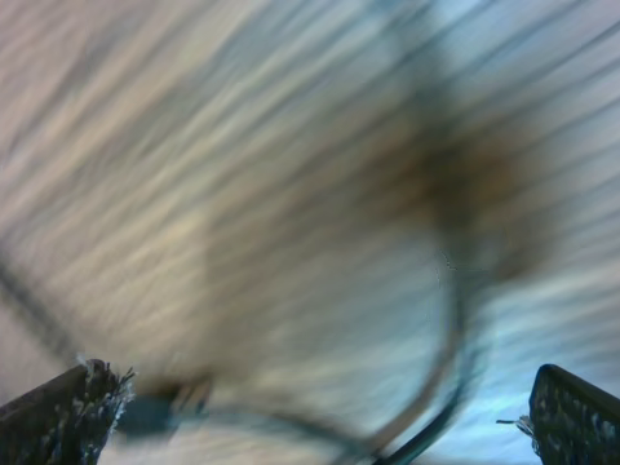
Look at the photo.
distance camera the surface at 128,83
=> 13.3 centimetres
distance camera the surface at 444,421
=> 13.5 centimetres
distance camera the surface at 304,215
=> 12.9 centimetres
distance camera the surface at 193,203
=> 13.8 centimetres
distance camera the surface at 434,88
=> 11.0 centimetres
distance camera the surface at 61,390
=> 7.7 centimetres
